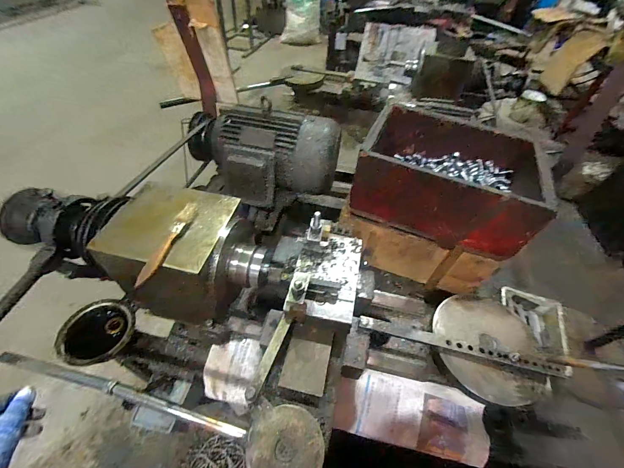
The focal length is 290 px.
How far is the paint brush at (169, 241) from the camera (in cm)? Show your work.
Opposite edges: (194, 202), (137, 288)
Actual span across the line of sight ~ 14.7 cm
Apparent span = sqrt((194 - 137)**2 + (288 - 202)**2) = 103 px
Depth = focal length * actual span / apparent span = 290 * 14.7 / 103 = 41.4 cm
